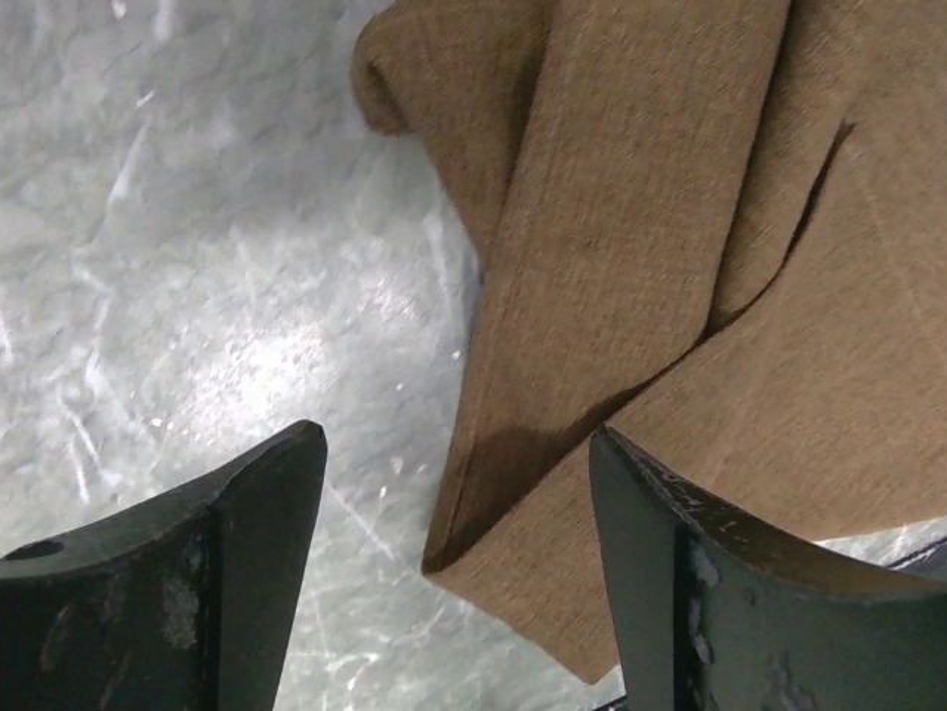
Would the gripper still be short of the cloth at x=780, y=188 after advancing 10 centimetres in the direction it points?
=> No
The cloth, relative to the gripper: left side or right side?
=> Right
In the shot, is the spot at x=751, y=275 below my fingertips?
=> No
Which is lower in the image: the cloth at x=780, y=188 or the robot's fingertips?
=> The robot's fingertips
